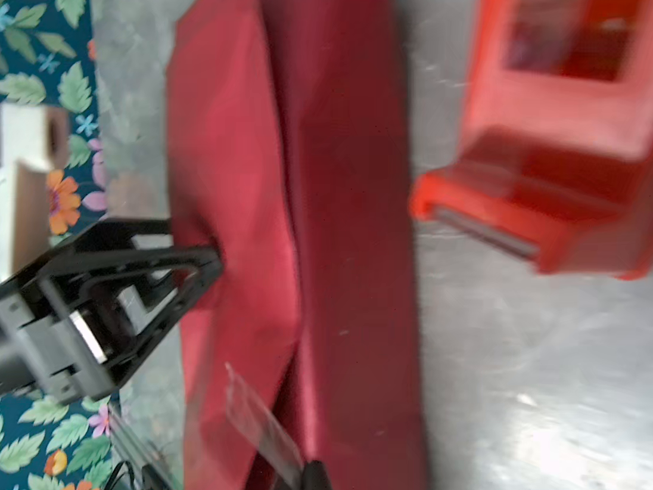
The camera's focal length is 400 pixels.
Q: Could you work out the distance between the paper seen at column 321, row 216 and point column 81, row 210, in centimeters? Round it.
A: ~69 cm
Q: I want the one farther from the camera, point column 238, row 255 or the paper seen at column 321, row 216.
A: That would be point column 238, row 255.
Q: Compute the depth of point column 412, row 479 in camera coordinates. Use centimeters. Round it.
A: 18 cm, roughly.
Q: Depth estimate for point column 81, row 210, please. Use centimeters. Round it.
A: It's 69 cm away.
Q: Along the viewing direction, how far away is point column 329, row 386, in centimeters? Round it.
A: Approximately 16 cm.
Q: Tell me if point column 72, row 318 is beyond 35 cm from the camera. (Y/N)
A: N
